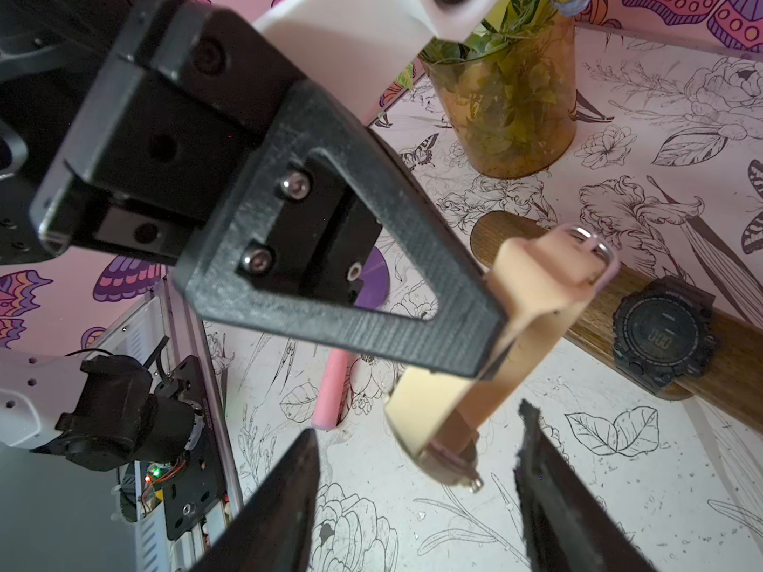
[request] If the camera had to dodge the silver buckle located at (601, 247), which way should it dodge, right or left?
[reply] Left
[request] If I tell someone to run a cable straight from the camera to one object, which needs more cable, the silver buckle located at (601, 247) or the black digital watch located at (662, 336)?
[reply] The black digital watch
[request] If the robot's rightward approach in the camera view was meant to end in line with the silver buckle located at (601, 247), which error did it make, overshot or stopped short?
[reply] Stopped short
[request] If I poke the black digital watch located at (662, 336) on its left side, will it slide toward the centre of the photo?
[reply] No
